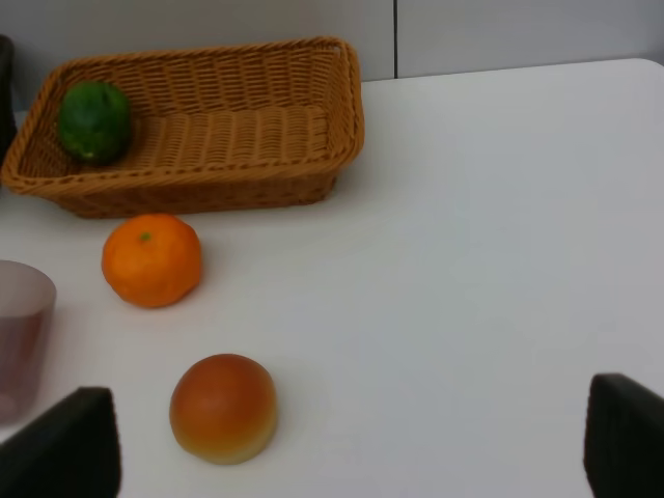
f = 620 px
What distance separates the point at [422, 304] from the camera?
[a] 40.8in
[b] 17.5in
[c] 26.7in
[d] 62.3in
[b]
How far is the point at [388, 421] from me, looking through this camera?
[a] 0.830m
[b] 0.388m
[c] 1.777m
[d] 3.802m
[b]
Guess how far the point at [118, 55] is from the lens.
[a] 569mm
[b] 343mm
[a]
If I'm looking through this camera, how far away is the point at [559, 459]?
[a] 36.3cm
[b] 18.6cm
[a]
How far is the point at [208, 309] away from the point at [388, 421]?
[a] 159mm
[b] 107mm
[a]
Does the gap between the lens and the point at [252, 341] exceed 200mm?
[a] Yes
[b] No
[a]
